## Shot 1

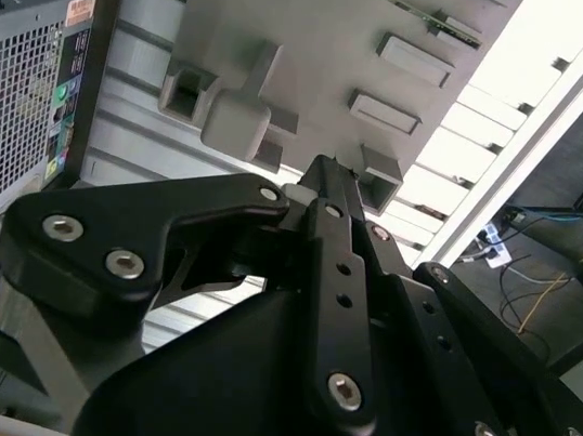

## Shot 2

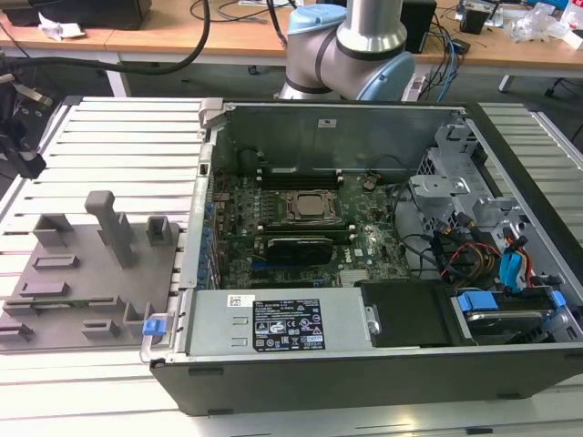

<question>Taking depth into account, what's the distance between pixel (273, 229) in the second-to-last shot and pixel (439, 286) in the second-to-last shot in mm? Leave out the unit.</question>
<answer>47</answer>
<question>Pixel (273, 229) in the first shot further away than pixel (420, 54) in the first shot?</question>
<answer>No.</answer>
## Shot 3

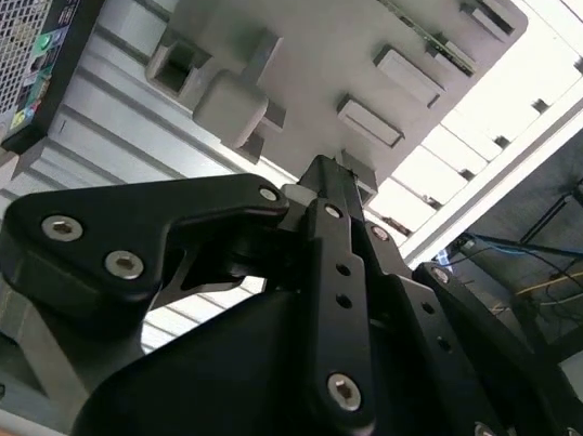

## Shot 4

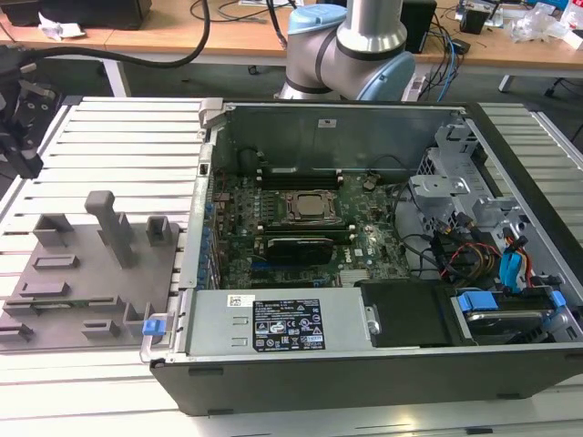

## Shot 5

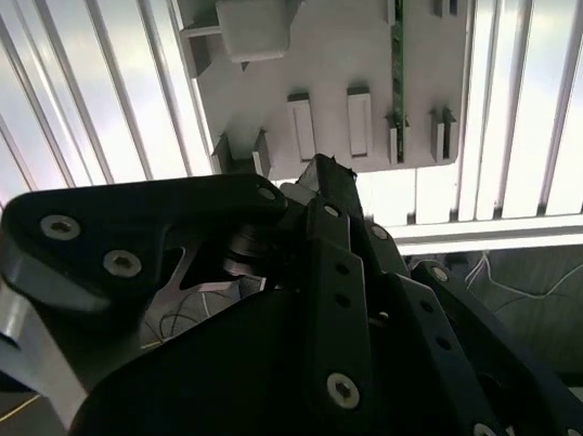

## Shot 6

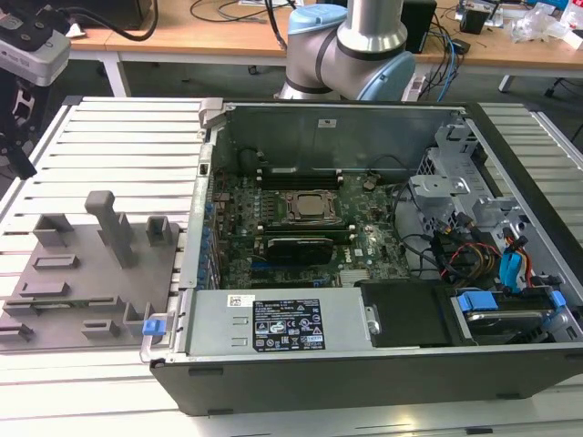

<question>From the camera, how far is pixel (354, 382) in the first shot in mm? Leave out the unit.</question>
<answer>69</answer>
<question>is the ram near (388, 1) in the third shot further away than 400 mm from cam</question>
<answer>No.</answer>
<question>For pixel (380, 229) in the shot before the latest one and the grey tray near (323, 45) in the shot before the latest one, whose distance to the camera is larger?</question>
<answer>grey tray near (323, 45) in the shot before the latest one</answer>
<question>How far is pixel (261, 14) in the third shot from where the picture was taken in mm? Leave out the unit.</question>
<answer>308</answer>
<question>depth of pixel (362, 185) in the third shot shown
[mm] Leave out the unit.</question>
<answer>340</answer>
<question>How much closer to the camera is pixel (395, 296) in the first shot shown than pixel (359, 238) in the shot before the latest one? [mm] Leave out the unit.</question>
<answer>28</answer>
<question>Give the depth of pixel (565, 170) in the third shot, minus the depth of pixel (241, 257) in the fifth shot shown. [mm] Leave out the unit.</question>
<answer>1142</answer>
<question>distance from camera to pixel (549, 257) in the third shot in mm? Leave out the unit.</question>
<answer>1356</answer>
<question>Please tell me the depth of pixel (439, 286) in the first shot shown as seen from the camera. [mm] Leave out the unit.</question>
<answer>115</answer>
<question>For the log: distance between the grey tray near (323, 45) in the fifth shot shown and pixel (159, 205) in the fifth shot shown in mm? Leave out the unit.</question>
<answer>262</answer>
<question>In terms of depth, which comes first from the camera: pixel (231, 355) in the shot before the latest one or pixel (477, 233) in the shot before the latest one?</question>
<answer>pixel (231, 355) in the shot before the latest one</answer>
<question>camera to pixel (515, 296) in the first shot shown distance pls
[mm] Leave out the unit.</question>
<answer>1498</answer>
